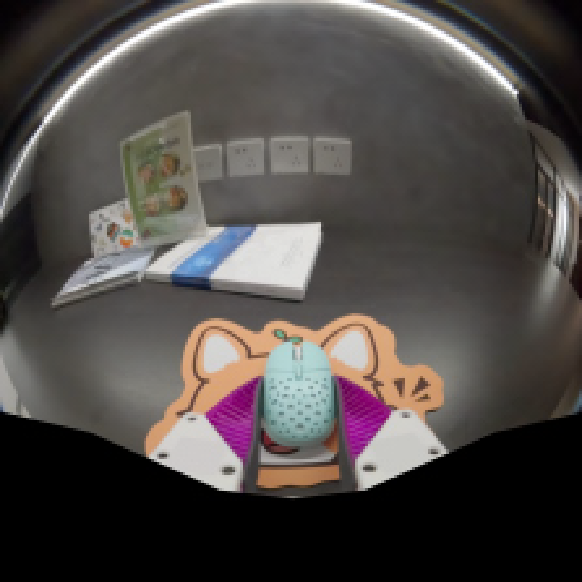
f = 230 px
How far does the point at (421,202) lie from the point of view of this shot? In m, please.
Roughly 0.518 m.
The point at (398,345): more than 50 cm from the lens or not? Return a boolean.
False
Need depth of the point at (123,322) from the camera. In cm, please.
Roughly 27.8 cm.
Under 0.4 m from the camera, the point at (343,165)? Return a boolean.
False
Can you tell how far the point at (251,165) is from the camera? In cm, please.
Roughly 47.9 cm.
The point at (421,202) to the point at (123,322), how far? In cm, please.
Roughly 72.1 cm.
